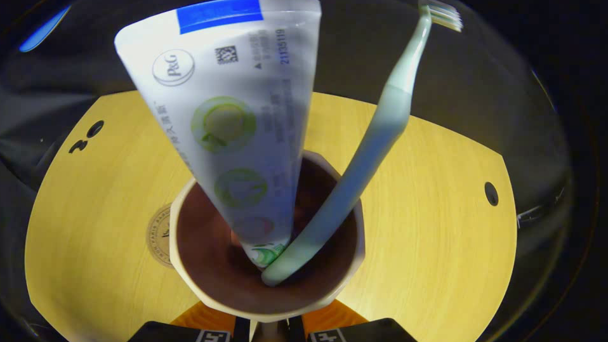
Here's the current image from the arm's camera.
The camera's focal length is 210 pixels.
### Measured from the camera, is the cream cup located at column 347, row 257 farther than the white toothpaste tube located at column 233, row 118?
yes

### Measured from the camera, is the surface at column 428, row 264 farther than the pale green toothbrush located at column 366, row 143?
yes

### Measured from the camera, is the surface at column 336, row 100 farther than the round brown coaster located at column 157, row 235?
yes

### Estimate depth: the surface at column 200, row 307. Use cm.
Around 7.4 centimeters.

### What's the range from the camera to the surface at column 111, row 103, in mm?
322 millimeters, roughly.

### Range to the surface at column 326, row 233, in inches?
About 3.2 inches from the camera.

